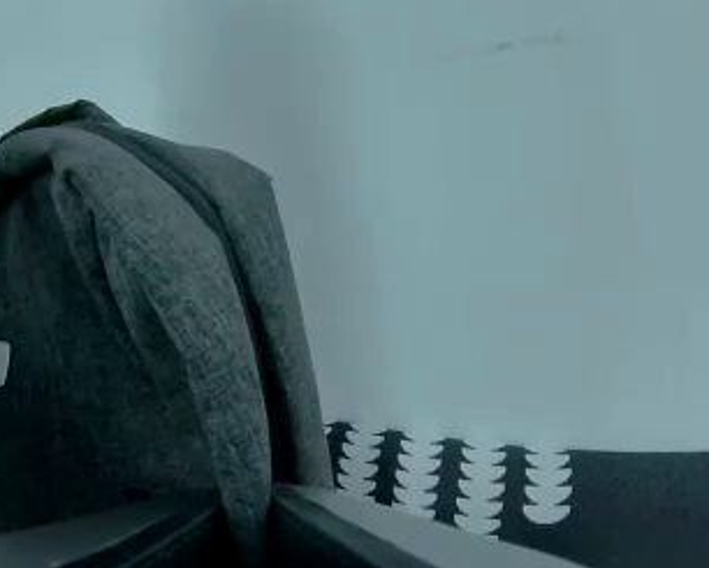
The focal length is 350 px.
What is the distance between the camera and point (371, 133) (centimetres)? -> Close to 31.5cm.
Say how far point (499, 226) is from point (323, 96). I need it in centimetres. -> About 19.4cm.
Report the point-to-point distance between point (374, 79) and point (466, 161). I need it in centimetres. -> Close to 10.6cm.
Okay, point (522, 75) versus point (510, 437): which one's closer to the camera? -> Point (522, 75) is the nearer one.
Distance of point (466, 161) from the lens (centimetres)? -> It's 29.9cm away.
